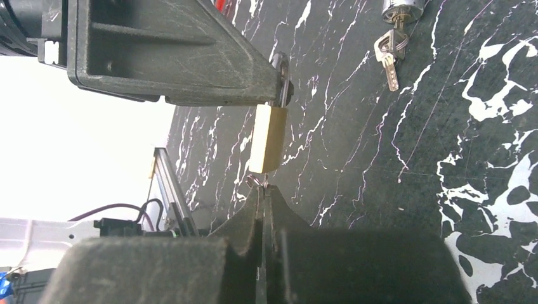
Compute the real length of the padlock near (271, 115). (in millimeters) 30 millimeters.
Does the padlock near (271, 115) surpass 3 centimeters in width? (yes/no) No.
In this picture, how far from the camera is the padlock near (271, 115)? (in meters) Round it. 0.12 meters.
